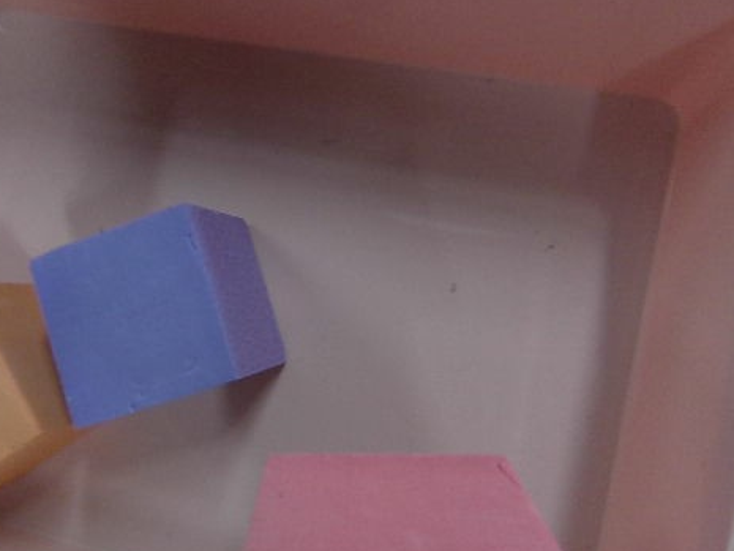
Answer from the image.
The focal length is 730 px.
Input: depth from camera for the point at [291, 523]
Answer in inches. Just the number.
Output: 5.5
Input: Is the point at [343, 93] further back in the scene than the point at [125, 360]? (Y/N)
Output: Y
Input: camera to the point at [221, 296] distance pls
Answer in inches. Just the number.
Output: 9.8
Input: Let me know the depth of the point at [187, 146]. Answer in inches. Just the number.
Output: 12.3
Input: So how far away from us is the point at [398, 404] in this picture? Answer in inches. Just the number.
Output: 11.6
